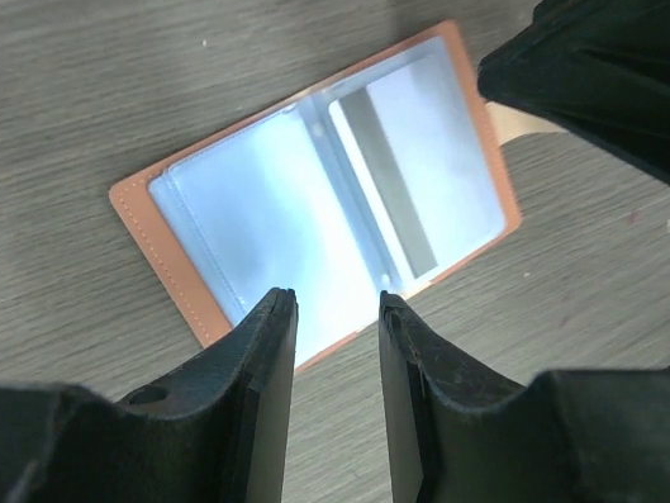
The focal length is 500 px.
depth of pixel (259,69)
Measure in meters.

0.19

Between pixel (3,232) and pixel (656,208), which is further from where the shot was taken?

pixel (656,208)

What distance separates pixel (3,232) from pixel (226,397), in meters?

0.14

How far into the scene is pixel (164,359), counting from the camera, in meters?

0.20

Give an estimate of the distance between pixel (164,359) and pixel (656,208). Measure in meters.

0.28

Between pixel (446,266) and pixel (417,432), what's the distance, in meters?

0.16

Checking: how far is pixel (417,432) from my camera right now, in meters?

0.07

